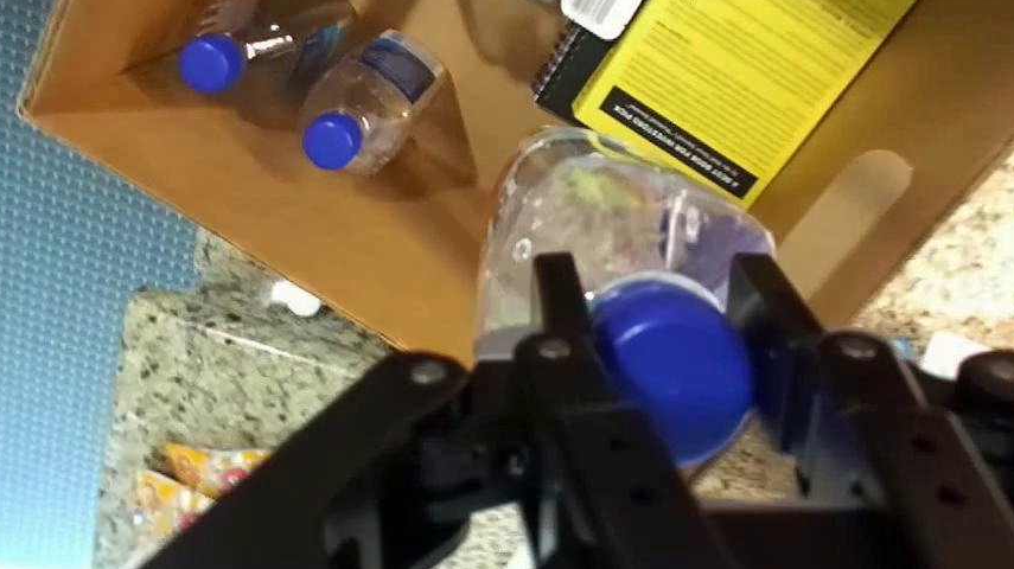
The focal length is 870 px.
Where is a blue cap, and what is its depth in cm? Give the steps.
Pixel: (669, 343)
Opposite edges: (618, 288), (735, 431)
Apparent size = sqrt((735 - 618)^2 + (431 - 288)^2) = 185 px
Physical size ≈ 3.1 cm
Distance from the camera = focal length * physical size / apparent size = 870 * 3.1 / 185 = 14.6 cm
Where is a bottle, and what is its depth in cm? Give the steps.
Pixel: (374, 91)
Opposite edges: (325, 74), (407, 135)
Apparent size = sqrt((407 - 325)^2 + (135 - 74)^2) = 102 px
Physical size ≈ 6.1 cm
Distance from the camera = focal length * physical size / apparent size = 870 * 6.1 / 102 = 52.0 cm
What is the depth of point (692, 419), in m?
0.145
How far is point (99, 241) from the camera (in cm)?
173.3
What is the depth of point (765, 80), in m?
0.574
